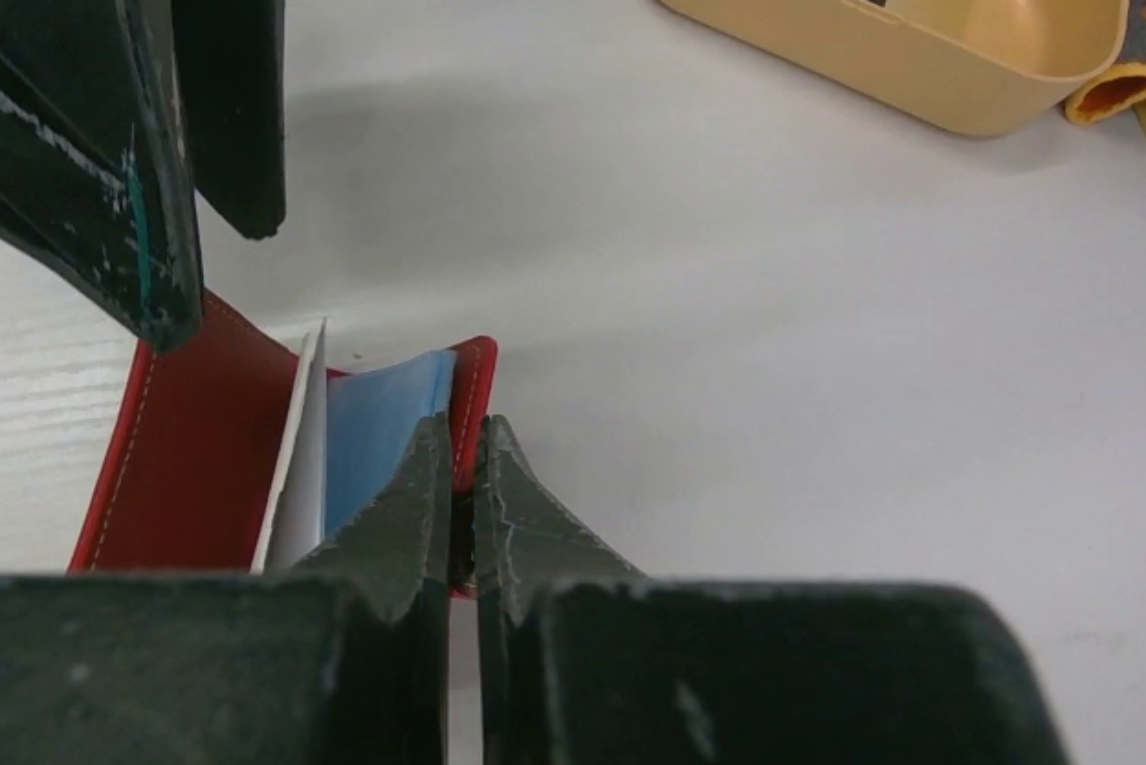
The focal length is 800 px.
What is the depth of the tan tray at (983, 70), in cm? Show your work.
True size ≈ 16.2 cm
Opposite edges: (686, 16), (1124, 16)
Size in the image = 1124 - 686 = 438 px
Depth = focal length * true size / size in the image = 800 * 16.2 / 438 = 29.6 cm
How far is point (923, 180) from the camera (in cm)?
31.0
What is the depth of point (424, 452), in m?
0.120
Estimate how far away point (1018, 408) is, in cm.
28.4
